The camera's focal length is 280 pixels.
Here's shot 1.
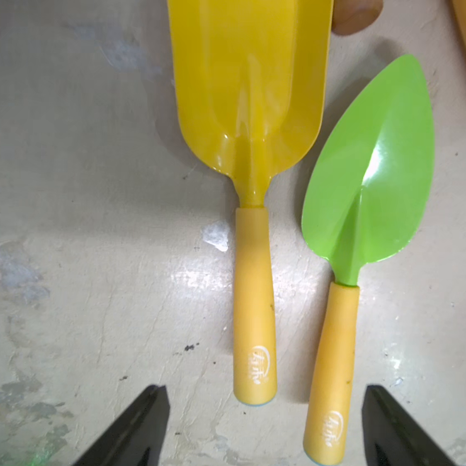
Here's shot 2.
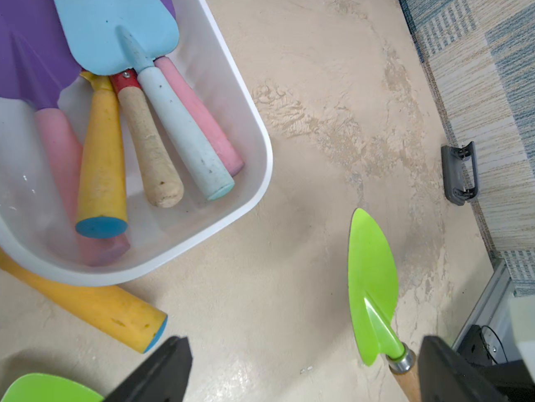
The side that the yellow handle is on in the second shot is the left.
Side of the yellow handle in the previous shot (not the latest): right.
